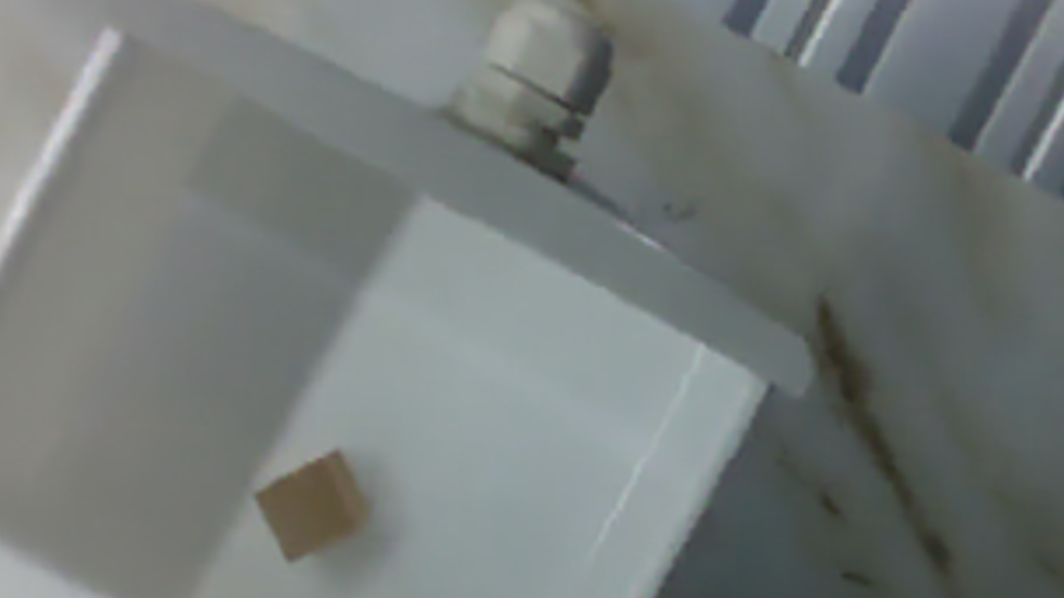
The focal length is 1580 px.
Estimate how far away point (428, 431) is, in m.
0.40
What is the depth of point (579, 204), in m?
0.32
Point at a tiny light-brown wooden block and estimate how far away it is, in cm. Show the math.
Position in the image: (316, 501)
Opposite edges: (270, 528), (355, 486)
Size in pixels = √((355 − 270)² + (528 − 486)²) = 95 px
Actual size ≈ 2.3 cm
Distance from the camera = focal length × actual size / size in pixels = 1580 × 2.3 / 95 = 38.3 cm
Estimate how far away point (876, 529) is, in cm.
50.4
